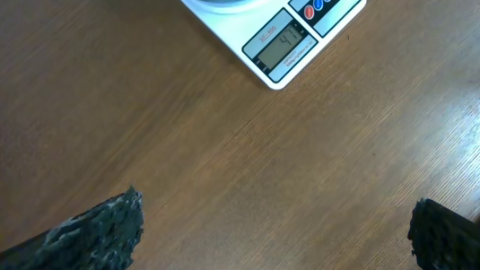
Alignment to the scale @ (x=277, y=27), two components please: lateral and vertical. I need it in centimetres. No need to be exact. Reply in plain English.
Getting the TCP in line with the scale @ (x=277, y=27) takes 0 centimeters to the left and 1 centimeter up.
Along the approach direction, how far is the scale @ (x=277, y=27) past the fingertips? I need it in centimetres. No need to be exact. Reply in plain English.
The axial distance from the jaws to the scale @ (x=277, y=27) is 26 centimeters.
